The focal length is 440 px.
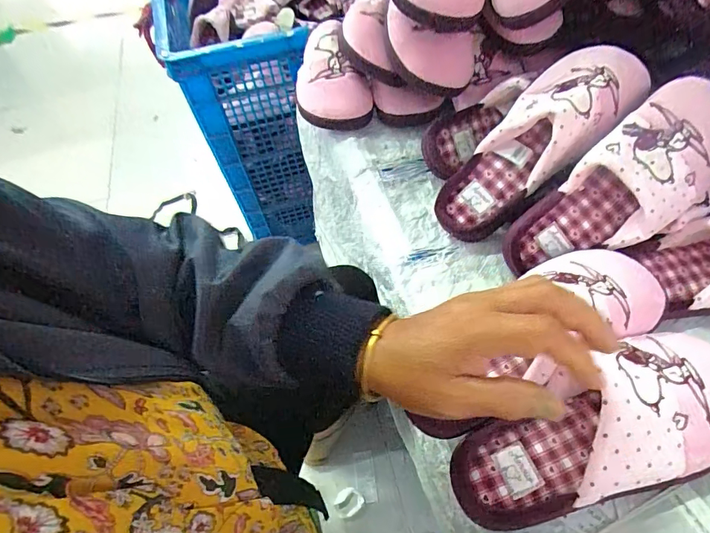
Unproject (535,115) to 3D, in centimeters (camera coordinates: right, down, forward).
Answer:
(17.1, -14.1, 41.6)

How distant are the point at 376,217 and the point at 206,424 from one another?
311 mm

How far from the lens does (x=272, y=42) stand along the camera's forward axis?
2.460ft

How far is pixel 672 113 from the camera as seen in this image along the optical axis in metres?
0.385

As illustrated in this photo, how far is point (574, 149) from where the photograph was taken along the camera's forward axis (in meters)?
0.421

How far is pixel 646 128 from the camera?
382mm

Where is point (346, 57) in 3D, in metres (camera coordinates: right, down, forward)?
(-0.007, -0.257, 0.569)

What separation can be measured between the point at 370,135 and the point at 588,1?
280mm

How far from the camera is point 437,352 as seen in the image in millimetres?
255

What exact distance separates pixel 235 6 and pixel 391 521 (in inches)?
44.79

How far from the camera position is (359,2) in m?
0.579

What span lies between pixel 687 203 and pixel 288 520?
431 millimetres

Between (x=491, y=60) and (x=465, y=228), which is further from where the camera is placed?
(x=491, y=60)

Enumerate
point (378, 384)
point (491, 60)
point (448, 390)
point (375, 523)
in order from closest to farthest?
1. point (448, 390)
2. point (378, 384)
3. point (491, 60)
4. point (375, 523)

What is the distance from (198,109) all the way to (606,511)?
2.682ft

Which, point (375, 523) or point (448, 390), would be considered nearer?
point (448, 390)

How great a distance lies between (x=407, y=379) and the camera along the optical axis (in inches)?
10.45

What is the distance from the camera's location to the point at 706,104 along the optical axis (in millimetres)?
385

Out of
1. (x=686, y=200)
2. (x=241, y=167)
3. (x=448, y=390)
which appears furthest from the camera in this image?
(x=241, y=167)

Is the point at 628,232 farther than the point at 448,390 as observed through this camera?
Yes

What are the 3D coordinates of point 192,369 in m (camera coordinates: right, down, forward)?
(-0.115, 0.074, 0.321)

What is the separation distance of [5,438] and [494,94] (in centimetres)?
52.2

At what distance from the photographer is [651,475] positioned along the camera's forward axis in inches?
11.21
